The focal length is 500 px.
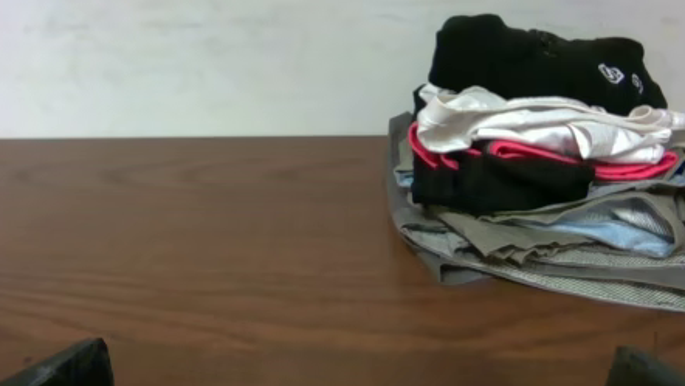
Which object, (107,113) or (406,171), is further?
(107,113)

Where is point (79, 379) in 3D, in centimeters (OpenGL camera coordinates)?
(-4.5, -3.2, -8.7)

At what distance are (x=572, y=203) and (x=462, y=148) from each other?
8.8 centimetres

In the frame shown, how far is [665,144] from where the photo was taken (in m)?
0.376

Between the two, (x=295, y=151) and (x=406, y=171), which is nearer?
(x=406, y=171)

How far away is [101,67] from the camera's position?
0.623 metres

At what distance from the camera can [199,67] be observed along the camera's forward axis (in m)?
0.607

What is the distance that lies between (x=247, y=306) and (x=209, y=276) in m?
0.050

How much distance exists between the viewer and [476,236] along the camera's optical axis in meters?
0.360

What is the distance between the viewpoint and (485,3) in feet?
1.756

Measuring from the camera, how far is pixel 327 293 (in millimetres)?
373

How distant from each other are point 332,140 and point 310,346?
33.5 cm

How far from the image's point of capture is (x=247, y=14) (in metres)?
0.570

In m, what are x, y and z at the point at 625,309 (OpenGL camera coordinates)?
(0.196, -0.080, -0.339)

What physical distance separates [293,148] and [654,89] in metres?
0.381

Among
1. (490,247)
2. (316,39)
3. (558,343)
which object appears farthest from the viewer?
(316,39)

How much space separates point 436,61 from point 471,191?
170 mm

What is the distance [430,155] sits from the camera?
1.260 feet

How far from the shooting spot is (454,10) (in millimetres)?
541

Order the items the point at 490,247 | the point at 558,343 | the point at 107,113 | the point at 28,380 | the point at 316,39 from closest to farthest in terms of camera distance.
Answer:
1. the point at 28,380
2. the point at 558,343
3. the point at 490,247
4. the point at 316,39
5. the point at 107,113

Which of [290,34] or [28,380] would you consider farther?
[290,34]

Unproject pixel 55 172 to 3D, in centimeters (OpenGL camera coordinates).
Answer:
(-32.8, 2.3, -58.3)

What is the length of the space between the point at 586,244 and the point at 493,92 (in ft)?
0.500
